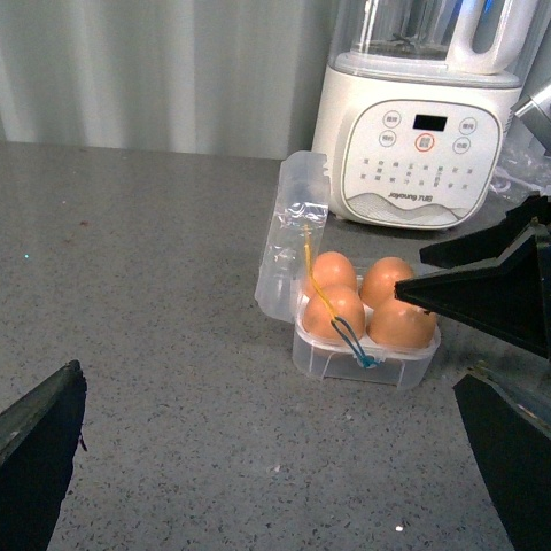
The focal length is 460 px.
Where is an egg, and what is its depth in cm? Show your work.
Location: (400, 324)
Edge pixels: (372, 315), (431, 337)
Size in the image = sqrt((431 - 372)**2 + (337 - 315)**2) = 63 px
Actual size ~ 4.1 cm
Depth = focal length * actual size / size in the image = 460 * 4.1 / 63 = 29.9 cm
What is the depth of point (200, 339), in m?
0.358
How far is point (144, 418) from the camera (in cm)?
28.9
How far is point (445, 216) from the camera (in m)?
0.501
